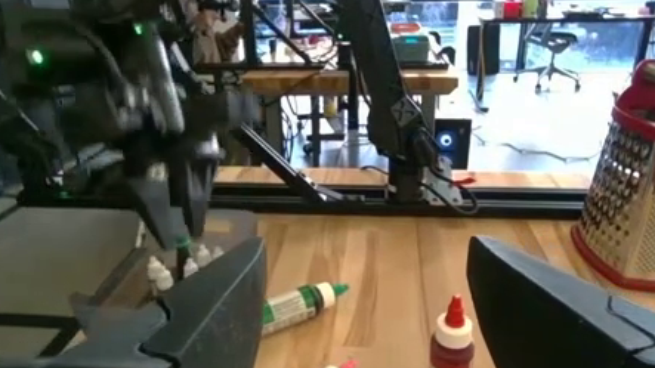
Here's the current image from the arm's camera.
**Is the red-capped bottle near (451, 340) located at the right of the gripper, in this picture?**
Yes

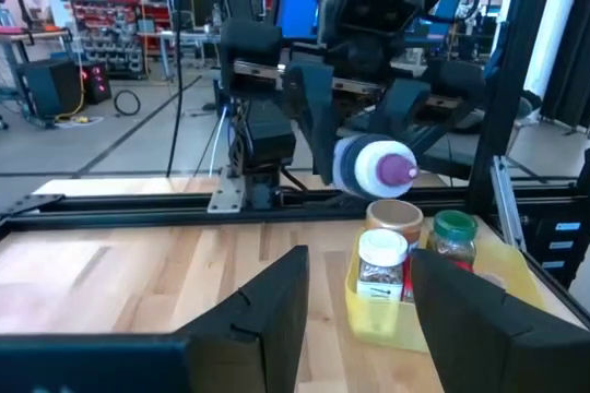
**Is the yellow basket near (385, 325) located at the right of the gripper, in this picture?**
Yes

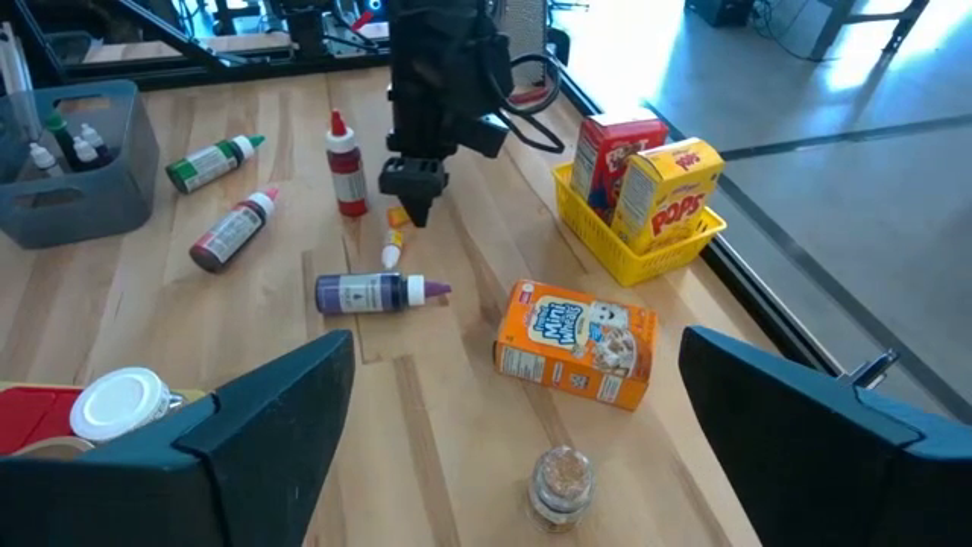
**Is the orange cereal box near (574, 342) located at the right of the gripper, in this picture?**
Yes

